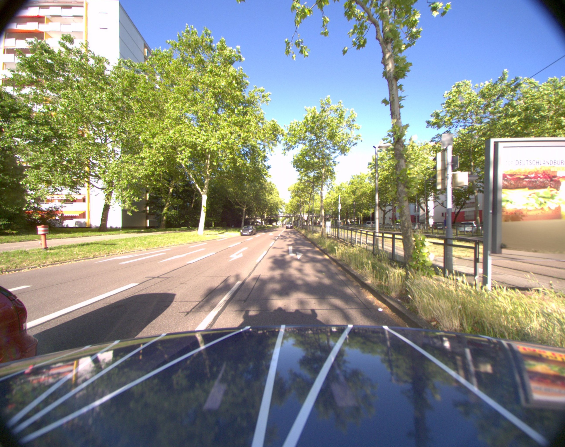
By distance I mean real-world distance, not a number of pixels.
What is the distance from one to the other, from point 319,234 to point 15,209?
78.9 ft

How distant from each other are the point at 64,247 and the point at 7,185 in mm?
7889

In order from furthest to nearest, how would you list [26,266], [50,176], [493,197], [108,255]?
[50,176] → [108,255] → [26,266] → [493,197]

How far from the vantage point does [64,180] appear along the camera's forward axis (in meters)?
14.2

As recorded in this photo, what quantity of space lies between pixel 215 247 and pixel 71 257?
24.6 ft

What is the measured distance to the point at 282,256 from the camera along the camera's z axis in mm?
10362

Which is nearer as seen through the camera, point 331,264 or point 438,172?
point 438,172

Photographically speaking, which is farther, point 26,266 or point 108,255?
point 108,255

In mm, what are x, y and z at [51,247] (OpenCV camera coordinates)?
(-13464, 1254, 11532)

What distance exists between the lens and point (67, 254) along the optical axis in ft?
32.3

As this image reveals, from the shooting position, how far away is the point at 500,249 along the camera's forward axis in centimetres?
315

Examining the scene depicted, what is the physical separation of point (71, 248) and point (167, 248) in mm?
4847

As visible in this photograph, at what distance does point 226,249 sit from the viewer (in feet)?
45.6

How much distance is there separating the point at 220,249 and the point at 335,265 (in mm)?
9245

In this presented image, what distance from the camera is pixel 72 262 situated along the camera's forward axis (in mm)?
9170

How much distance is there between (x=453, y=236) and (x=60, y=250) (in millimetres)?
17329

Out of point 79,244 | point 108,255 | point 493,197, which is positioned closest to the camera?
point 493,197

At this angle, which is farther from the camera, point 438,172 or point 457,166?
point 438,172

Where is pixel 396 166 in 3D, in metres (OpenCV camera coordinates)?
(2.42, -1.28, 4.27)

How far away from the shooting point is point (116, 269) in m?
8.22

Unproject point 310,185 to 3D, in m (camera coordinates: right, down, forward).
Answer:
(3.59, -5.36, 26.55)

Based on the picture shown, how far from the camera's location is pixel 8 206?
44.6 feet

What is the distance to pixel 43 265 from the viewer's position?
323 inches
